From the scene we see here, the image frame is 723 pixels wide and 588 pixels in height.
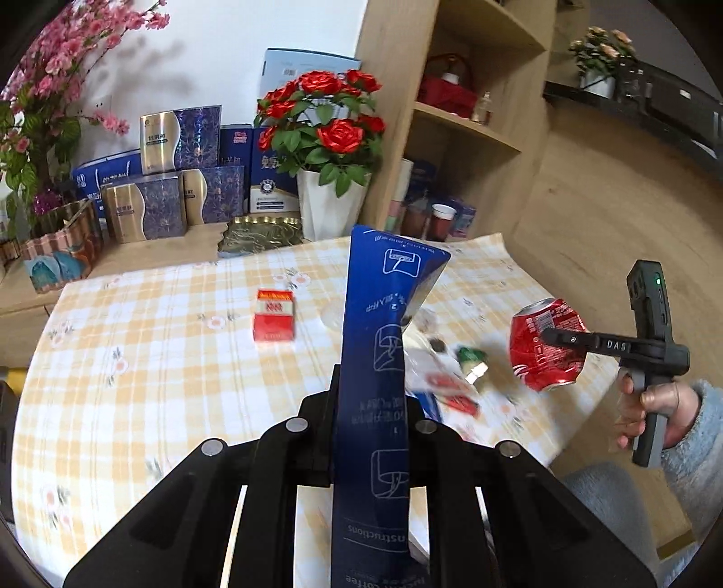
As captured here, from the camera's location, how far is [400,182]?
0.628 m

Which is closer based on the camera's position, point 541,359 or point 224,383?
point 541,359

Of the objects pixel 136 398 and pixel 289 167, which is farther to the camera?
pixel 289 167

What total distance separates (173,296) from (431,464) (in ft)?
1.552

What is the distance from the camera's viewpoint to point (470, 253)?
30.09 inches

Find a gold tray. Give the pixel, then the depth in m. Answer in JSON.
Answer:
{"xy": [257, 230], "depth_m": 0.674}

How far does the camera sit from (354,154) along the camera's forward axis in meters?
0.507

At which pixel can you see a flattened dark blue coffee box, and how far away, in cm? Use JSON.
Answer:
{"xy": [384, 343], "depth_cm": 8.4}

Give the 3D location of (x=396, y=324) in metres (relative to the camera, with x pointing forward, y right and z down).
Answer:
(0.086, 0.011, 0.008)

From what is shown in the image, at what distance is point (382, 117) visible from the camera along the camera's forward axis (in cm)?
54.4

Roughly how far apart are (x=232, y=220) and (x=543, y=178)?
0.959 metres

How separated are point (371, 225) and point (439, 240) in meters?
0.249

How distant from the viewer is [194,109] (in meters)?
0.446

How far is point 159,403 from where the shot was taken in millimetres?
253

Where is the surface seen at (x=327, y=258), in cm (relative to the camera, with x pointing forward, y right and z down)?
(57.2, -6.6, -8.8)

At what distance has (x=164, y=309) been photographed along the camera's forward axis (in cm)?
36.8

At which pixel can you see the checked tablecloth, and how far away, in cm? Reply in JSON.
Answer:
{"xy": [158, 362], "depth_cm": 29.5}

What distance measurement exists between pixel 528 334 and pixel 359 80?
535 millimetres

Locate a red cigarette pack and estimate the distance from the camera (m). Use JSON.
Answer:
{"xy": [273, 315], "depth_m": 0.379}

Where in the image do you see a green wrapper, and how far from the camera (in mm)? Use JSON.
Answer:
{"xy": [470, 355], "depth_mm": 376}

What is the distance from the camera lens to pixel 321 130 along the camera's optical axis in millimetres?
429

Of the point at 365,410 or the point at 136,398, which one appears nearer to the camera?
the point at 365,410
